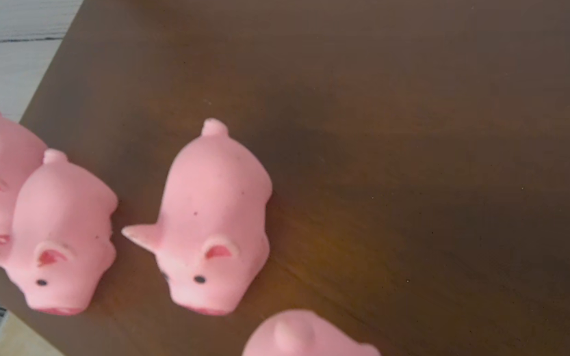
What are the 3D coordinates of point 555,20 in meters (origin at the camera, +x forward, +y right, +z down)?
(0.125, 0.077, -0.042)

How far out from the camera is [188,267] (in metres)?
0.123

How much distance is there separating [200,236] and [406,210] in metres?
0.056

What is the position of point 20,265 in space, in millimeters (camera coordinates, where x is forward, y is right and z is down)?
(150, -82, 26)

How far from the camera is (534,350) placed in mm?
103

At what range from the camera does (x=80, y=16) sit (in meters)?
0.226

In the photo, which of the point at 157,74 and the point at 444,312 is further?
the point at 157,74

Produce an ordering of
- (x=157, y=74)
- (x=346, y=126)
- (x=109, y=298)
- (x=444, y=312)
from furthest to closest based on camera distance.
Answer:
(x=157, y=74)
(x=109, y=298)
(x=346, y=126)
(x=444, y=312)

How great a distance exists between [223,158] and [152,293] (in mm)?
55

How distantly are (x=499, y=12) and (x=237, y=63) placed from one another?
9.0 centimetres

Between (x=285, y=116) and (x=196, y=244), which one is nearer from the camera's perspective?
(x=196, y=244)

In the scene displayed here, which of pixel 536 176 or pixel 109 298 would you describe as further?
pixel 109 298

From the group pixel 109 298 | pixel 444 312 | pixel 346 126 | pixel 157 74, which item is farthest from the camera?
pixel 157 74

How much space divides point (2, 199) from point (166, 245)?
0.293 ft

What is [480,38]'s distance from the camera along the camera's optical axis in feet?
0.437

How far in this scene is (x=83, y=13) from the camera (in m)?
0.226

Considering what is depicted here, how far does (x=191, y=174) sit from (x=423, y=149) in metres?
0.066

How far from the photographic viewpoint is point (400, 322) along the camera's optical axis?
0.387ft

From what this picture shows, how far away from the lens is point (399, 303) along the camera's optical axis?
0.392 feet

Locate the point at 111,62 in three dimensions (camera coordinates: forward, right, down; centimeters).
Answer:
(20.5, -7.4, -4.7)

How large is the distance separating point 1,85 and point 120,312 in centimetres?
57.6

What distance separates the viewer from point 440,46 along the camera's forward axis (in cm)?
13.8

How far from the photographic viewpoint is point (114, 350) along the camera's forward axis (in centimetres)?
15.5
